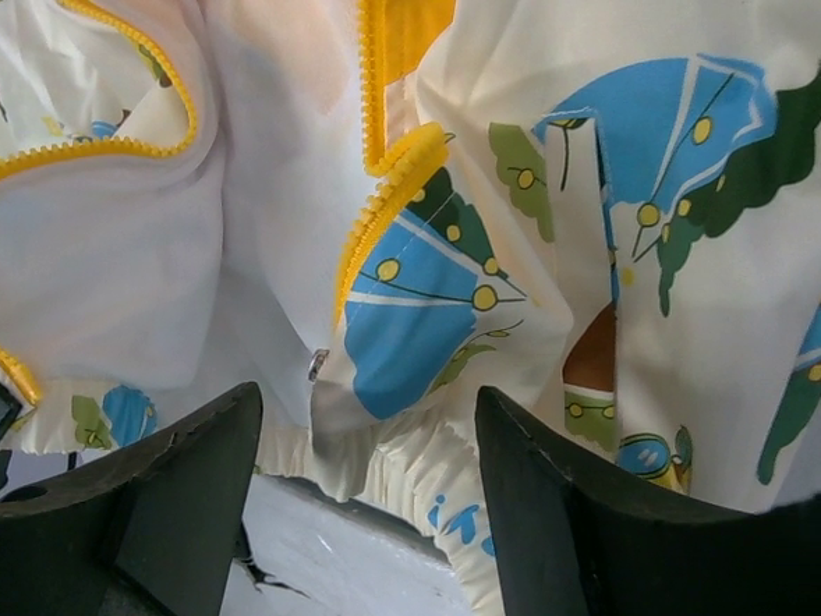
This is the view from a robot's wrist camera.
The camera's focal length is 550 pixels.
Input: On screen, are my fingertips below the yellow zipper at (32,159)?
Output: yes
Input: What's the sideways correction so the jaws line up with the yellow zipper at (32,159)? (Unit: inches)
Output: left: 5
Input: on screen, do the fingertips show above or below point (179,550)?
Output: above
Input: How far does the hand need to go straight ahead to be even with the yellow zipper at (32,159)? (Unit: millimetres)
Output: 81
